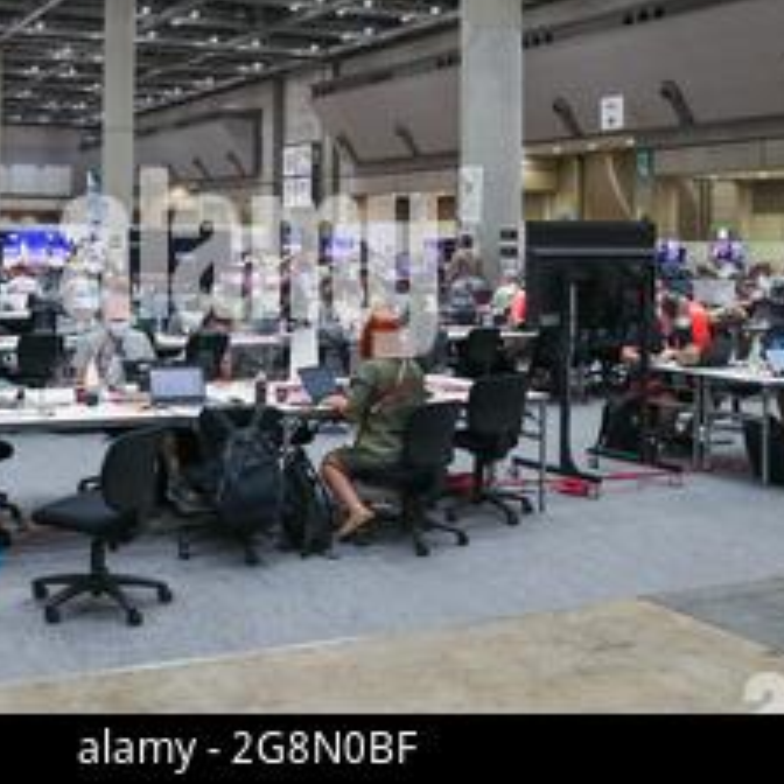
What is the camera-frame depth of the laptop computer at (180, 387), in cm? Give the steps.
Opposite edges: (148, 385), (206, 384)
Physical span parallel to the image plane: about 32.7 cm
Apparent span = sqrt((206 - 148)^2 + (385 - 384)^2) = 58 px
Focal length: about 1190 px
Distance from the camera = focal length * physical span / apparent span = 1190 * 32.7 / 58 = 670.9 cm
